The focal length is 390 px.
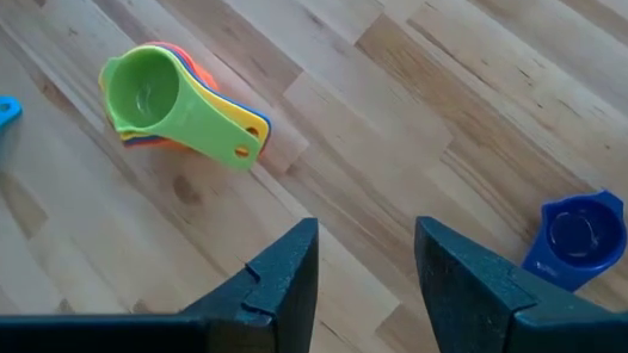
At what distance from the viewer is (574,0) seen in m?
0.297

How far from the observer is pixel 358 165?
1.071ft

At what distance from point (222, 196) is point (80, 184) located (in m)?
0.150

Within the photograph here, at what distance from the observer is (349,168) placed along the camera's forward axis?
32.8 centimetres

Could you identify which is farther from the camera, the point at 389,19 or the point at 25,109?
the point at 25,109

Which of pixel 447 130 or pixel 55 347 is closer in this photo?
pixel 55 347

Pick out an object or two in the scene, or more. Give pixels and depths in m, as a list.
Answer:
- dark blue cup (579, 235): 0.273 m

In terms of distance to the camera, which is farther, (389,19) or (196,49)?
(196,49)

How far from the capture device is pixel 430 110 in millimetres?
316

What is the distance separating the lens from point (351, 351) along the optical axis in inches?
12.41

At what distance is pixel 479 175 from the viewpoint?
0.996 ft

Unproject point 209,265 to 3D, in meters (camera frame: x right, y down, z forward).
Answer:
(-0.092, 0.078, 0.349)

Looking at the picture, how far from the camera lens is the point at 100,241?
0.376 m

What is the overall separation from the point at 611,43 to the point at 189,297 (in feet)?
1.346

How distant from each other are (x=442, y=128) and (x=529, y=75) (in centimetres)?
8.1

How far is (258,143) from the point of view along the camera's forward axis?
0.294 m

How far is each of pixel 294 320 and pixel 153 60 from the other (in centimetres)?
29.0

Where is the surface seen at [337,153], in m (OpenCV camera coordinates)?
(0.020, -0.020, 0.331)
